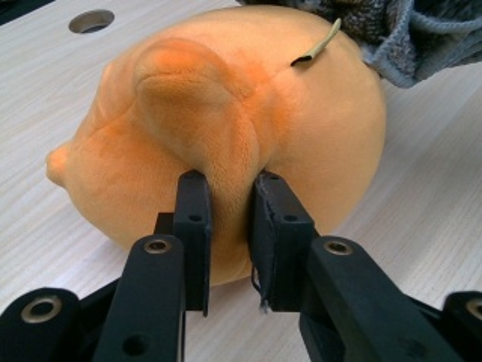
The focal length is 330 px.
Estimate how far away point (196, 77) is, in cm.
8.8
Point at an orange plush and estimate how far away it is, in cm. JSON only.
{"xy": [205, 106], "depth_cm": 9.0}
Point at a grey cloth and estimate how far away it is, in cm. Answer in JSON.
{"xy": [420, 36], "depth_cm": 13.5}
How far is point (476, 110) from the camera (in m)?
0.217
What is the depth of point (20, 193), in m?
0.214
